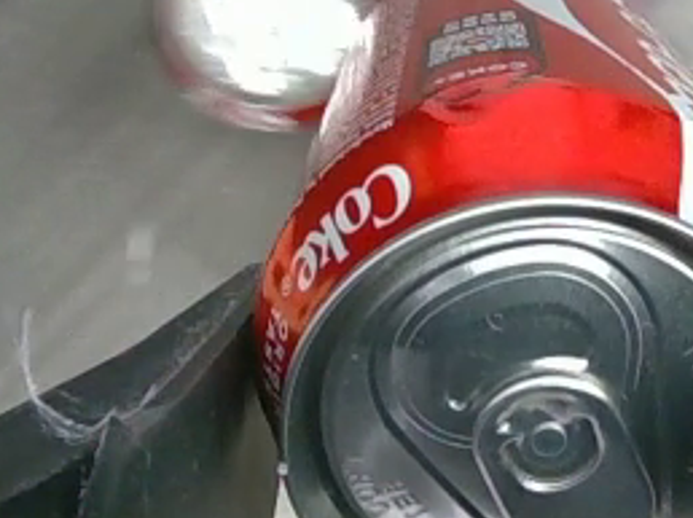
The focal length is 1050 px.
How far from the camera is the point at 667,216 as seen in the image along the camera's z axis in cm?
10.0

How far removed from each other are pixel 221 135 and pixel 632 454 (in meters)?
0.328

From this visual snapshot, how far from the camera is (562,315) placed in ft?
0.347

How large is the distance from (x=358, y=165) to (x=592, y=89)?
26mm

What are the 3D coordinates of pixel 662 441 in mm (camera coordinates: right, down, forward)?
(34, 20, 110)

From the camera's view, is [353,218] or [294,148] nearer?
[353,218]

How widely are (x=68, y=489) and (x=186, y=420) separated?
0.076 feet

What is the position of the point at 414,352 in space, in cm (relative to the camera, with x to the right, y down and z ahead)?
(0.7, 0.9, 10.9)

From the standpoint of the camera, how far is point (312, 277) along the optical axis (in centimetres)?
11.2

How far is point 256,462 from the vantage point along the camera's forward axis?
0.419ft

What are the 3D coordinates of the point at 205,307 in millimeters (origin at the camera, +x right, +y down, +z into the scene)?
(-16, 5, 131)

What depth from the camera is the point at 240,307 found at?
12.9 centimetres

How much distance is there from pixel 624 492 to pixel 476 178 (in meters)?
0.037

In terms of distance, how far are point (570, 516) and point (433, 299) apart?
2.8cm

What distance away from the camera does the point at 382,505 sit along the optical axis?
0.116 m

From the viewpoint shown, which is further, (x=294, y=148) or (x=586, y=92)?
(x=294, y=148)

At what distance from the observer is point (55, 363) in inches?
16.86

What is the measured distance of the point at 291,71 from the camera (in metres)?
0.306

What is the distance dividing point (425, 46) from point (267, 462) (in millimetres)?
56

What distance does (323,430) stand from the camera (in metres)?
0.113
